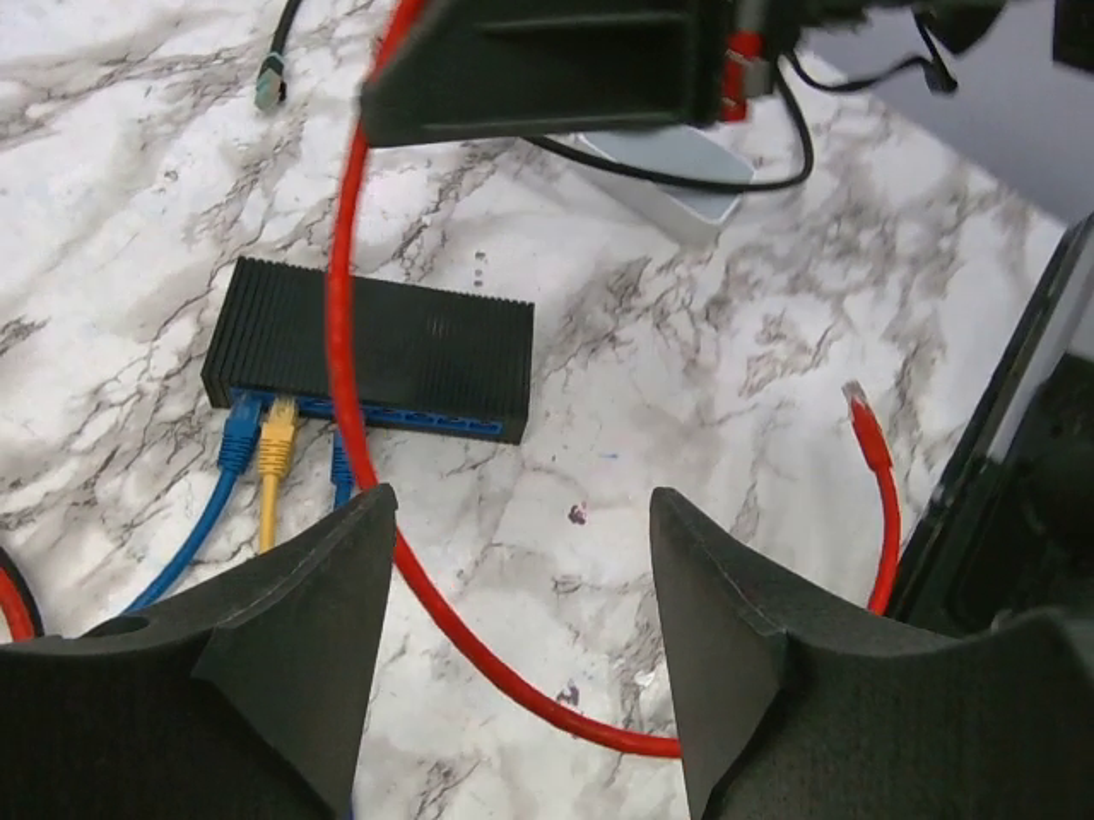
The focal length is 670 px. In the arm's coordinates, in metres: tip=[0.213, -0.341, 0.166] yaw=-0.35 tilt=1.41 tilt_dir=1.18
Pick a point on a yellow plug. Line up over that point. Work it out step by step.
Yellow plug: pixel (279, 427)
Going straight down, the gripper lands at: (455, 645)
Offset right in the picture ≈ -0.083 m
Offset up in the picture ≈ 0.081 m
Picture right, in the arm's axes = (cos(yaw), sin(yaw)) = (cos(-0.35), sin(-0.35)) = (0.939, -0.343)
Picture up, in the arm's axes = (-sin(yaw), cos(yaw)) = (0.343, 0.939)
Move = offset right × picture right + offset up × picture up = -0.083 × (0.939, -0.343) + 0.081 × (0.343, 0.939) = (-0.050, 0.105) m
New position = tip + move = (0.213, -0.341) + (-0.050, 0.105) = (0.163, -0.236) m
Length of the move = √((-0.050)² + 0.105²) = 0.116 m
Lined up to begin with (within 0.02 m)? 0.116 ≥ 0.02, so no
